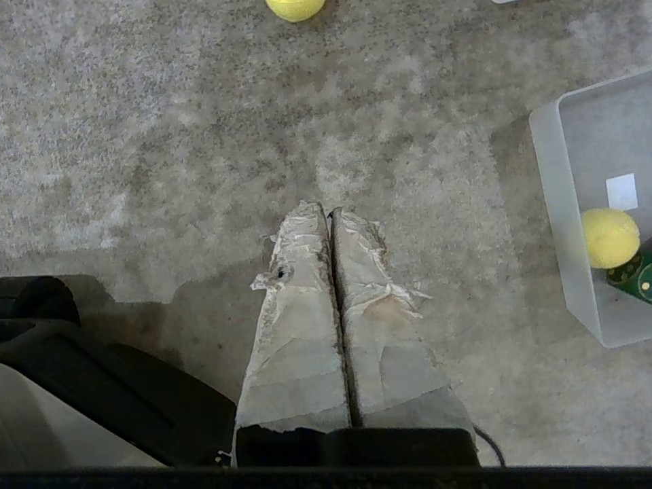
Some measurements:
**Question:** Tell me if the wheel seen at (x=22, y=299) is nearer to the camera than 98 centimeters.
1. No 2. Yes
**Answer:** 2. Yes

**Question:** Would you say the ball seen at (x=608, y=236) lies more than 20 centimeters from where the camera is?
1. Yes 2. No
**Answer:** 1. Yes

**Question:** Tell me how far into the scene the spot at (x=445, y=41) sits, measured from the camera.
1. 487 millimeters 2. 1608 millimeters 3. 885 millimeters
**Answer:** 1. 487 millimeters

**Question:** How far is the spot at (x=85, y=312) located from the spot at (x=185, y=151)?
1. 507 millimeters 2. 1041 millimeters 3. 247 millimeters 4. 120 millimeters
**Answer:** 3. 247 millimeters

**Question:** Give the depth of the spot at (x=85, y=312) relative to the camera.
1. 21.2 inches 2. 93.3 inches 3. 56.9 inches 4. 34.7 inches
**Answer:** 1. 21.2 inches

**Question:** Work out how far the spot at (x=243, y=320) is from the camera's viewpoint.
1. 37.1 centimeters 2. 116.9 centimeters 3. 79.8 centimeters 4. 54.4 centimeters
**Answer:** 4. 54.4 centimeters

